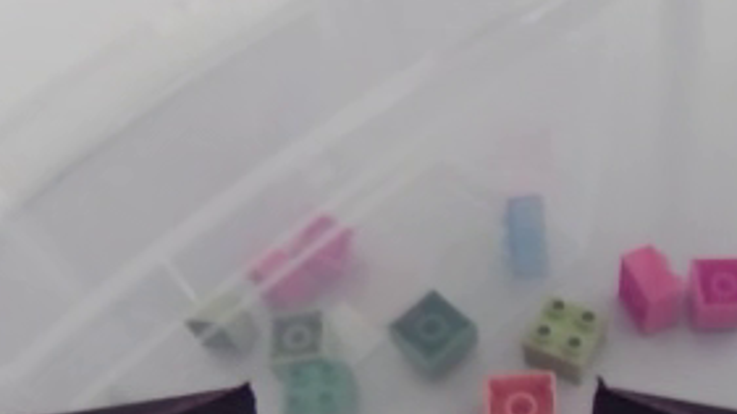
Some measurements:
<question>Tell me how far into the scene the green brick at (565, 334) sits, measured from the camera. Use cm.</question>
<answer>Close to 27.6 cm.</answer>
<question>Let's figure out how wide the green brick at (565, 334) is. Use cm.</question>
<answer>Close to 3.2 cm.</answer>
